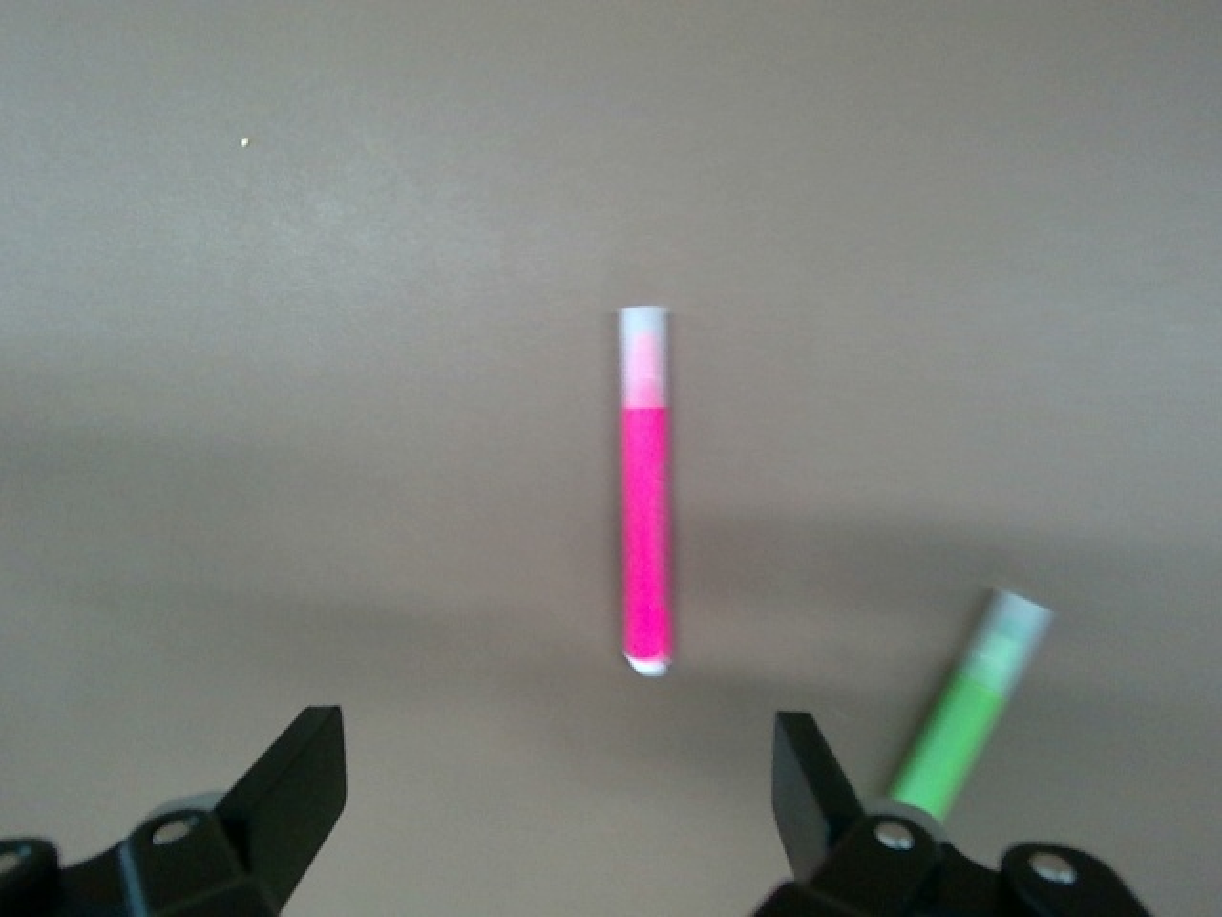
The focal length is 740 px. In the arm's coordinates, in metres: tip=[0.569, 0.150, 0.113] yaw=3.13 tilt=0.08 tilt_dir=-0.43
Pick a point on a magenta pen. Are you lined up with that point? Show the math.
Magenta pen: at (644, 509)
Going straight down, the gripper lands at: (608, 594)
Error right in the image ≈ 0.014 m
Error up in the image ≈ 0.034 m
Image right, in the arm's axes = (cos(yaw), sin(yaw)) = (cos(3.13), sin(3.13)) = (-1.000, 0.012)
Image up, in the arm's axes = (-sin(yaw), cos(yaw)) = (-0.012, -1.000)
Move = error right * image right + error up * image up = 0.014 * (-1.000, 0.012) + 0.034 * (-0.012, -1.000) = (-0.014, -0.034) m
New position = tip + move = (0.569, 0.150) + (-0.014, -0.034) = (0.555, 0.116) m
Distance to move = sqrt((-0.014)^2 + (-0.034)^2) = 0.037 m
Lined up (within 0.02 m)? 0.037 >= 0.02, so no
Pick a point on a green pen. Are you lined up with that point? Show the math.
Green pen: at (967, 717)
Going straight down, the gripper lands at: (608, 594)
Error right in the image ≈ 0.131 m
Error up in the image ≈ -0.042 m
Image right, in the arm's axes = (cos(yaw), sin(yaw)) = (cos(3.13), sin(3.13)) = (-1.000, 0.012)
Image up, in the arm's axes = (-sin(yaw), cos(yaw)) = (-0.012, -1.000)
Move = error right * image right + error up * image up = 0.131 * (-1.000, 0.012) + (-0.042) * (-0.012, -1.000) = (-0.130, 0.044) m
New position = tip + move = (0.569, 0.150) + (-0.130, 0.044) = (0.439, 0.194) m
Distance to move = sqrt((-0.130)^2 + 0.044^2) = 0.137 m
Lined up (within 0.02 m)? 0.137 >= 0.02, so no
